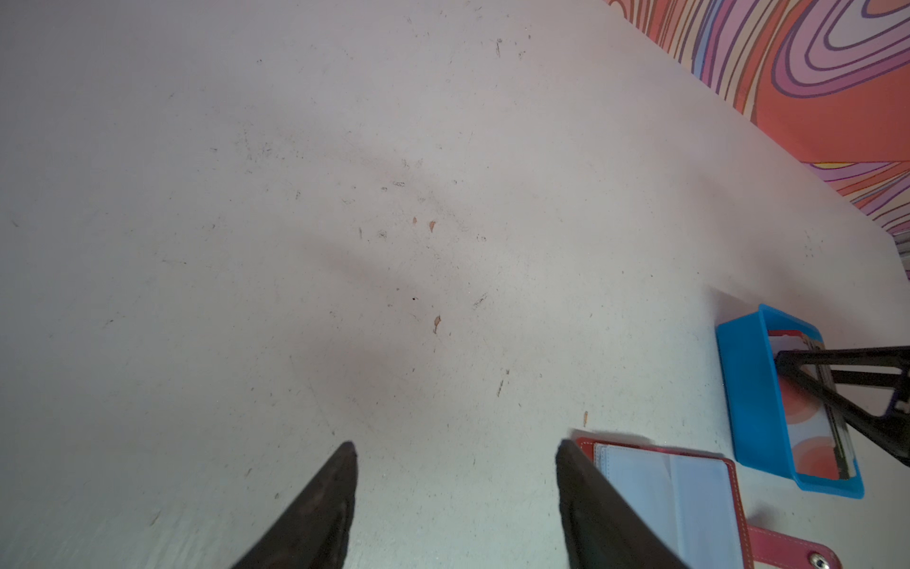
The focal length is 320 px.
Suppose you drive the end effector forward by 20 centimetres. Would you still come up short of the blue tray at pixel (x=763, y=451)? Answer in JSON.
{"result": false}
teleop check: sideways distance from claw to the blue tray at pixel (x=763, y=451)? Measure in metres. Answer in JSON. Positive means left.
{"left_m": -0.235}
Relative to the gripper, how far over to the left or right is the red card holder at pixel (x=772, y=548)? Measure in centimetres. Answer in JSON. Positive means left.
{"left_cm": -22.9}
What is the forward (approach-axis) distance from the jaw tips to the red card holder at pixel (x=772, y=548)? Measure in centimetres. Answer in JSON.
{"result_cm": 6.0}
